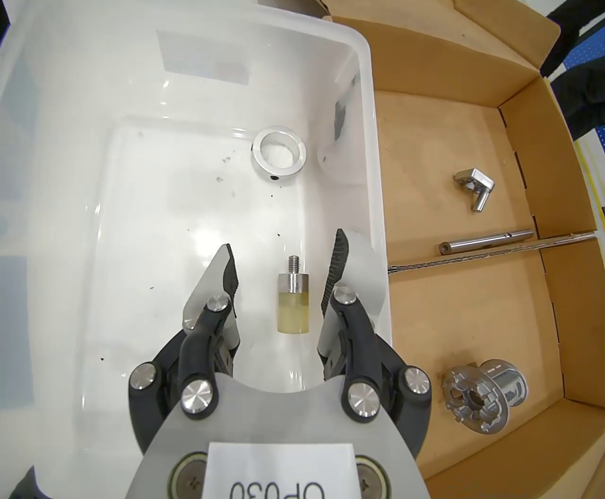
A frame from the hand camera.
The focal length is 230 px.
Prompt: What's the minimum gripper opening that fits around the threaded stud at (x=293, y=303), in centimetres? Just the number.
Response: 2.4

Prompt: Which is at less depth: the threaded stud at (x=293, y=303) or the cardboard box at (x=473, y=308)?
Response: threaded stud

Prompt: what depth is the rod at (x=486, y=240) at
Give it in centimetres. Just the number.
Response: 24.6

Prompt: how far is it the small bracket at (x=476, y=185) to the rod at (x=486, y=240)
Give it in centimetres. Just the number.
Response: 6.5

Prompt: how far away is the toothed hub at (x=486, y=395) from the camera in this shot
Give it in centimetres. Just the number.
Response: 17.5

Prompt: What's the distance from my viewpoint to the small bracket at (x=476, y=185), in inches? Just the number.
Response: 9.9

